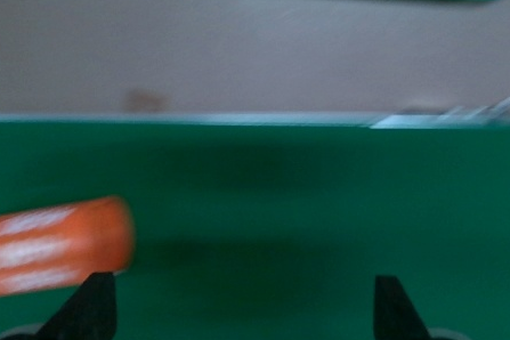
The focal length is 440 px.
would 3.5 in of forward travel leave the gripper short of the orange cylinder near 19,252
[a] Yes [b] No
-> b
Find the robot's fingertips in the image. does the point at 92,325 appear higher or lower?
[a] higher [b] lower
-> b
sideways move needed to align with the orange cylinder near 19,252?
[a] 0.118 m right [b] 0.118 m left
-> b
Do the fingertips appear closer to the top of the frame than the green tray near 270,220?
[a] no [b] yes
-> a
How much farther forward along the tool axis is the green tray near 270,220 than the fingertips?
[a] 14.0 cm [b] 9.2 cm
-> b
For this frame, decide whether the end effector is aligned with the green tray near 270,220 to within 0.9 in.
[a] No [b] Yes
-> b
